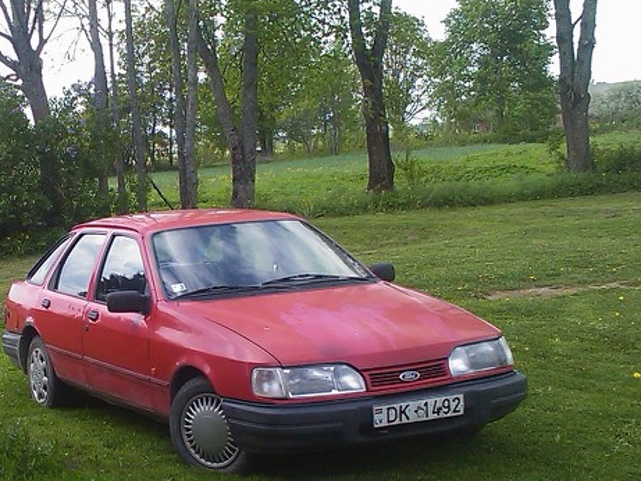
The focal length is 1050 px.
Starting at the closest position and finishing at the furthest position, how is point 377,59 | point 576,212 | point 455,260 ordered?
1. point 455,260
2. point 576,212
3. point 377,59

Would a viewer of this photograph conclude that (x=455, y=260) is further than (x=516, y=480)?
Yes

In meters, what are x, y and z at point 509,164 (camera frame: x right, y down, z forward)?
(6.76, -2.72, 38.12)

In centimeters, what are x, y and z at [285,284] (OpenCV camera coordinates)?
(-22, 28, 669)

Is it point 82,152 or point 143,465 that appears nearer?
point 143,465

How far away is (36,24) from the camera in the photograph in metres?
26.1

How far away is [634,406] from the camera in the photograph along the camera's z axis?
729cm

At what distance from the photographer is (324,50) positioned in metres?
29.5

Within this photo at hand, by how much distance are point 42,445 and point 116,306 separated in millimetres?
988

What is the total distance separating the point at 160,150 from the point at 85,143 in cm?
4785

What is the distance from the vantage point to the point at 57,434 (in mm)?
6993

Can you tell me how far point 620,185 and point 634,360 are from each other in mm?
20514

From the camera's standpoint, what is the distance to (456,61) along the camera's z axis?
69.4 m

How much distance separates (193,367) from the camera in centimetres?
600

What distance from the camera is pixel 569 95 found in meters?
30.2

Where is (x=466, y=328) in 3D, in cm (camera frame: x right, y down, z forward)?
(83, 50, 607)

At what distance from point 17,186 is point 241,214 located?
18.0 m

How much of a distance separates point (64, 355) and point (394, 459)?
9.05 feet

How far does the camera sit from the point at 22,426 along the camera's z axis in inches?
270

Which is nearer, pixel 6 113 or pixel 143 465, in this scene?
pixel 143 465

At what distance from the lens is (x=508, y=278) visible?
13.8m

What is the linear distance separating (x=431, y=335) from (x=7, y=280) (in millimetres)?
15085

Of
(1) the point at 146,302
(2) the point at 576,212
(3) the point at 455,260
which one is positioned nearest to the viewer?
(1) the point at 146,302
